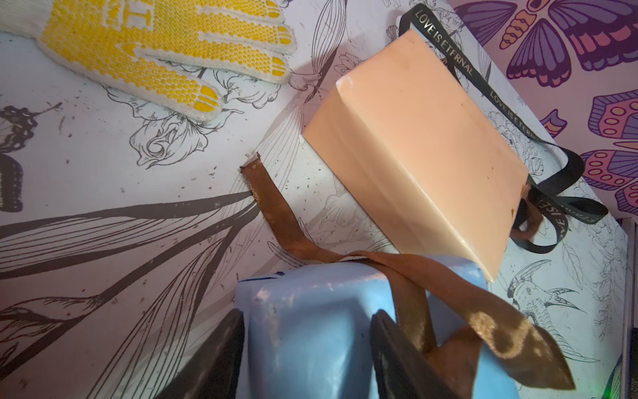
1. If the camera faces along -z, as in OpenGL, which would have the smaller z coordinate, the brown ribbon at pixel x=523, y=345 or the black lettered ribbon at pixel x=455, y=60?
the black lettered ribbon
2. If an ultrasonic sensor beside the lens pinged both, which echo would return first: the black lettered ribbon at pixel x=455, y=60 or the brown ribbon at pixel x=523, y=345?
the brown ribbon
